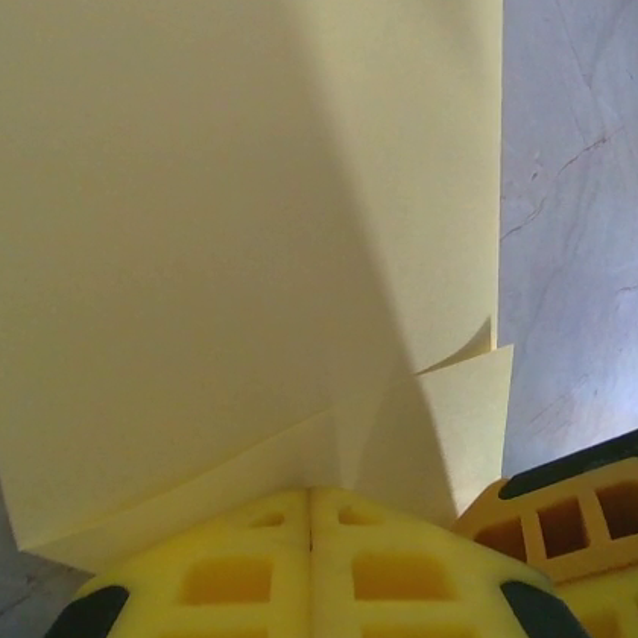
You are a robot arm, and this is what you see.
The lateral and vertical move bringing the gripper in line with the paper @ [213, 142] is 13 mm left and 56 mm up.
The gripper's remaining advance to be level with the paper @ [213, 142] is 11 mm.
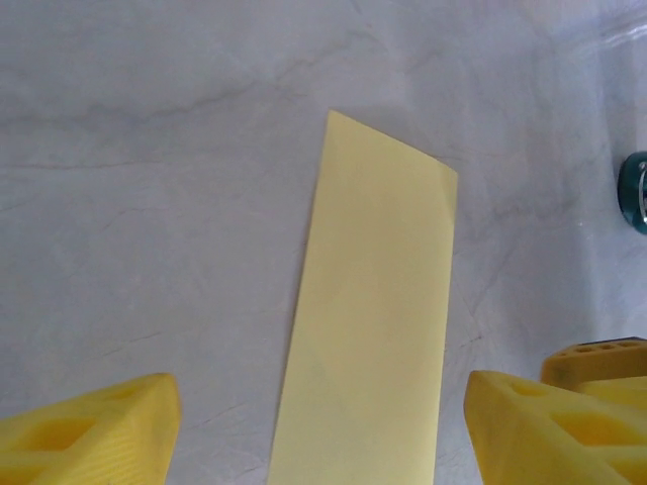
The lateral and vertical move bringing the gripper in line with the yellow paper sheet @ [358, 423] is 18 mm right and 83 mm down.
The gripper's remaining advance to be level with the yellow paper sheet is 60 mm.
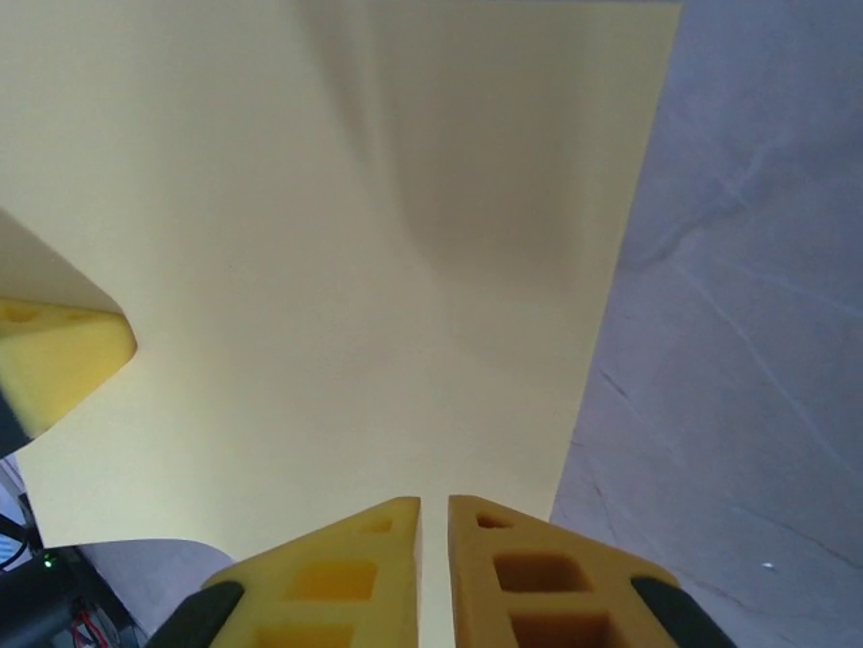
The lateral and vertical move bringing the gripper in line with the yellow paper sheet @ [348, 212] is 18 mm left and 45 mm up.
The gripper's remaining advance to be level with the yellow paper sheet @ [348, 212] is 41 mm.
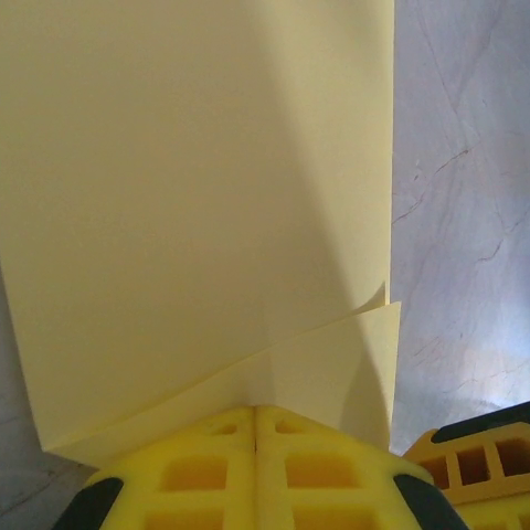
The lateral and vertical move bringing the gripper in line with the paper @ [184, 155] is 13 mm left and 56 mm up.
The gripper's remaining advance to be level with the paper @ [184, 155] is 11 mm.
